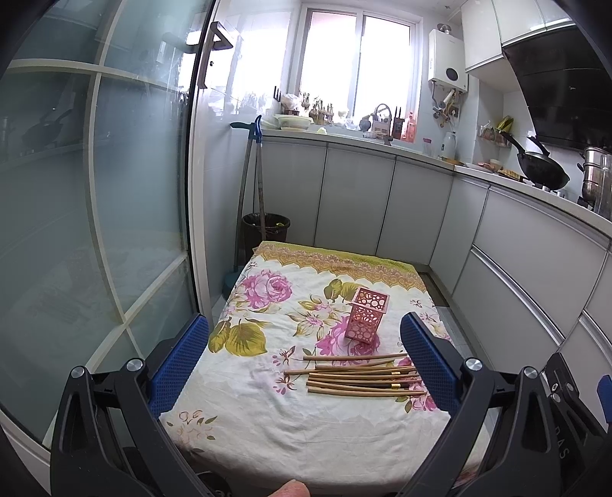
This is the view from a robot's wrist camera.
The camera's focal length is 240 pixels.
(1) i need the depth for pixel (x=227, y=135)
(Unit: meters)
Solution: Looks like 0.841 m.
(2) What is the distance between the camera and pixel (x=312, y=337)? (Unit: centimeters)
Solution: The camera is 50.2 cm from pixel (x=312, y=337).
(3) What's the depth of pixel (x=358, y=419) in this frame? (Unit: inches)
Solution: Estimated at 12.6 in.
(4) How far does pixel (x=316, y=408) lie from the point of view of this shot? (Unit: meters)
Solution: Somewhere near 0.337 m.
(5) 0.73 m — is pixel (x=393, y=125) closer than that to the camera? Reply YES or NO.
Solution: NO
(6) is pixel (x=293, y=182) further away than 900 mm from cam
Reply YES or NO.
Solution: YES
